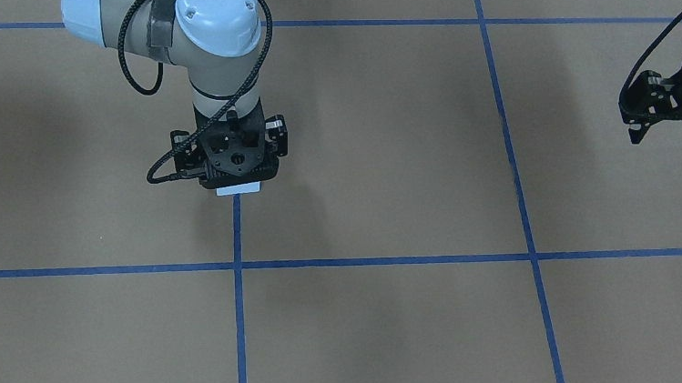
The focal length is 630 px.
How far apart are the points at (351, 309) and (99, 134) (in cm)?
43.6
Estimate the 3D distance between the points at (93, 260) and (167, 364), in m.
0.17
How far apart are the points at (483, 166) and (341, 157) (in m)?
0.21
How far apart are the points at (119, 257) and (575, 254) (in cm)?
62.1
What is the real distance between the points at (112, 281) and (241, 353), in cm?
19.2
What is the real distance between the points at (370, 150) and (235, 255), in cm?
25.2
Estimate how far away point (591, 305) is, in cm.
83.9
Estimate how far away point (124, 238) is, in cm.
84.2
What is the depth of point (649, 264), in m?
0.86
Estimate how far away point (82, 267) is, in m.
0.82
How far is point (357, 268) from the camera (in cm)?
84.0
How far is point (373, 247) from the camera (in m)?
0.86
